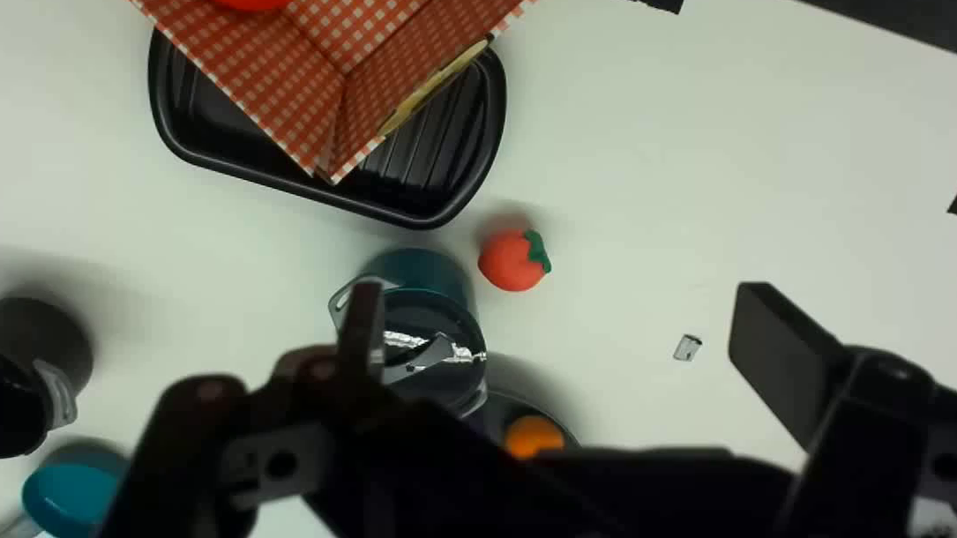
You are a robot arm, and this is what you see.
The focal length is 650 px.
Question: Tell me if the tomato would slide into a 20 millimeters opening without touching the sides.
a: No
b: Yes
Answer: a: No

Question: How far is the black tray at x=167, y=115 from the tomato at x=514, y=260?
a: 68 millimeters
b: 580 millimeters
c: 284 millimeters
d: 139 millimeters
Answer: c: 284 millimeters

